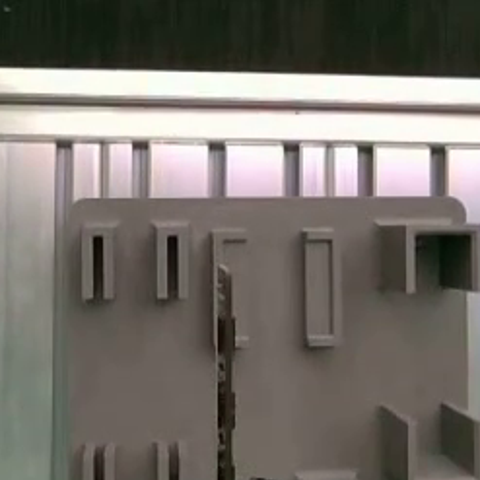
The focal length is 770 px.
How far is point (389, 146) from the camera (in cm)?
40.9
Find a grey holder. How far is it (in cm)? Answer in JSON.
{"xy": [348, 284], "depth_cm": 39.8}
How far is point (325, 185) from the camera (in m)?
0.41
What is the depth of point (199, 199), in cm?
39.6
